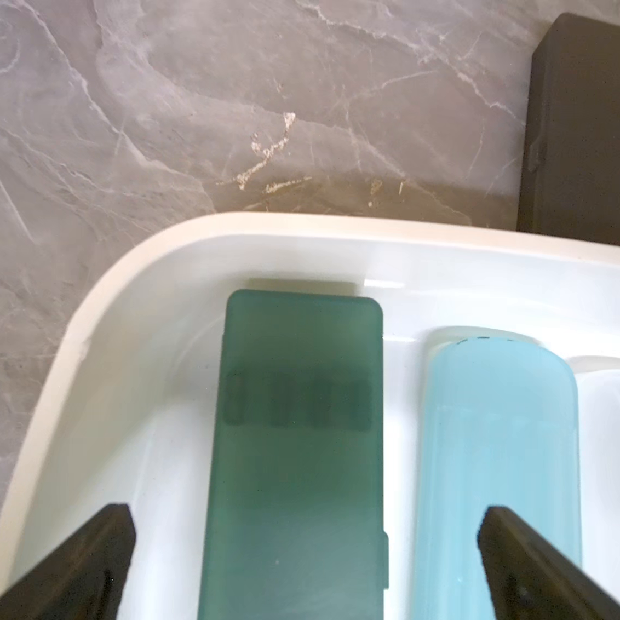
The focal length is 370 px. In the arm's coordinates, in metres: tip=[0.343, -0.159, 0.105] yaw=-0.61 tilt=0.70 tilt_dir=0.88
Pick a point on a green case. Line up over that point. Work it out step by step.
Green case: pixel (294, 557)
Where the gripper would land: (292, 486)
Offset right in the image ≈ 0.001 m
Offset up in the image ≈ -0.024 m
Image right, in the arm's axes = (cos(yaw), sin(yaw)) = (cos(-0.61), sin(-0.61)) = (0.820, -0.573)
Image up, in the arm's axes = (-sin(yaw), cos(yaw)) = (0.573, 0.820)
Move = offset right · image right + offset up · image up = 0.001 · (0.820, -0.573) + (-0.024) · (0.573, 0.820) = (-0.013, -0.020) m
Goal = tip + move = (0.343, -0.159) + (-0.013, -0.020) = (0.330, -0.179) m
Length of the move = √((-0.013)² + (-0.020)²) = 0.024 m
Already lined up (within 0.02 m)? 0.024 ≥ 0.02, so no
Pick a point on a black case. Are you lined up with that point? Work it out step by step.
Black case: pixel (590, 144)
Where the gripper would land: (292, 486)
Offset right in the image ≈ 0.180 m
Offset up in the image ≈ 0.172 m
Image right, in the arm's axes = (cos(yaw), sin(yaw)) = (cos(-0.61), sin(-0.61)) = (0.820, -0.573)
Image up, in the arm's axes = (-sin(yaw), cos(yaw)) = (0.573, 0.820)
Move = offset right · image right + offset up · image up = 0.180 · (0.820, -0.573) + 0.172 · (0.573, 0.820) = (0.246, 0.038) m
Goal = tip + move = (0.343, -0.159) + (0.246, 0.038) = (0.589, -0.121) m
Length of the move = √(0.246² + 0.038²) = 0.249 m
Lined up (within 0.02 m)? 0.249 ≥ 0.02, so no
